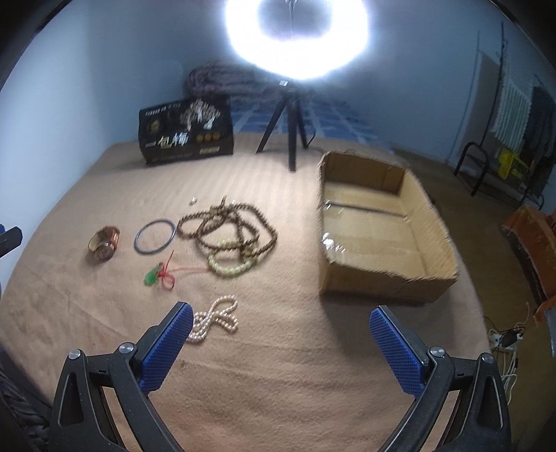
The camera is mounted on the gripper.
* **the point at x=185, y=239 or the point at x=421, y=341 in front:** the point at x=421, y=341
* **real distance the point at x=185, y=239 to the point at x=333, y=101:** 58.1 inches
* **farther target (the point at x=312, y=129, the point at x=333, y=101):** the point at x=333, y=101
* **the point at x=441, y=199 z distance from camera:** 41.9 inches
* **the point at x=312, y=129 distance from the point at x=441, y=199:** 39.5 inches
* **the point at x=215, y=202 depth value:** 13.6 inches
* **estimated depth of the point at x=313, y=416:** 5.7 inches
